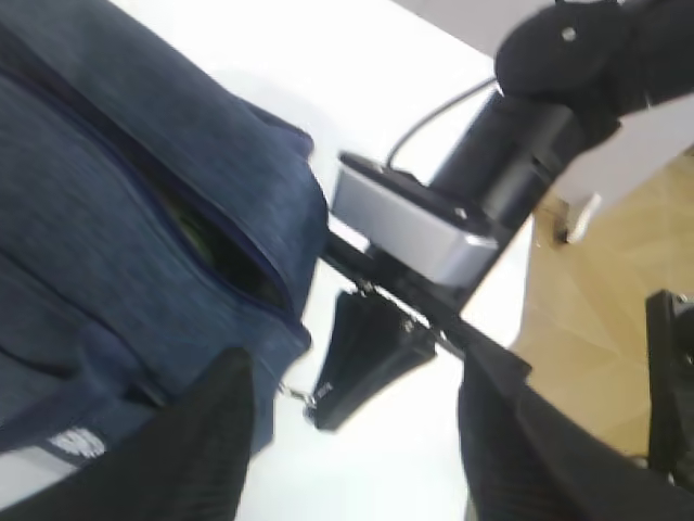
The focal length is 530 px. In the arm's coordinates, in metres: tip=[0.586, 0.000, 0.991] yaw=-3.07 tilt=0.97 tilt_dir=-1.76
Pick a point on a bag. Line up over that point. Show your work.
Bag: at (165, 212)
Spot straight below the gripper: (206, 507)
Offset right in the picture ≈ -0.052 m
Offset up in the picture ≈ 0.077 m
Picture right, in the arm's axes = (cos(yaw), sin(yaw)) = (cos(-3.07), sin(-3.07)) = (-0.997, -0.072)
Picture up, in the arm's axes = (-sin(yaw), cos(yaw)) = (0.072, -0.997)
Move = offset right * picture right + offset up * picture up = -0.052 * (-0.997, -0.072) + 0.077 * (0.072, -0.997) = (0.057, -0.073) m
Target = tip + move = (0.586, 0.000) + (0.057, -0.073) = (0.643, -0.073) m
Distance to move = sqrt(0.057^2 + (-0.073)^2) = 0.093 m
Already lined up (within 0.02 m)? 0.093 >= 0.02, so no
